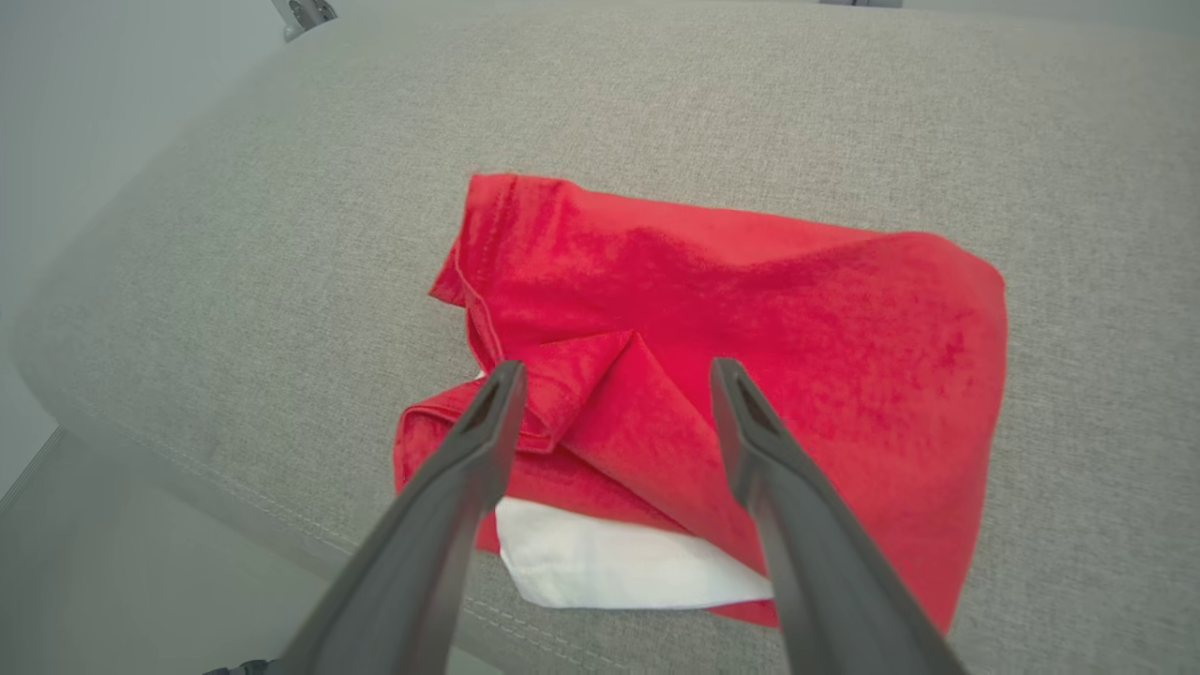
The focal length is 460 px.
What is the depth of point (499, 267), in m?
0.19
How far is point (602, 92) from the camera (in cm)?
31.9
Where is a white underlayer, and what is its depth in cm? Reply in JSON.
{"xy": [600, 563], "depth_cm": 17.5}
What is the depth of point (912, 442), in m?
0.14
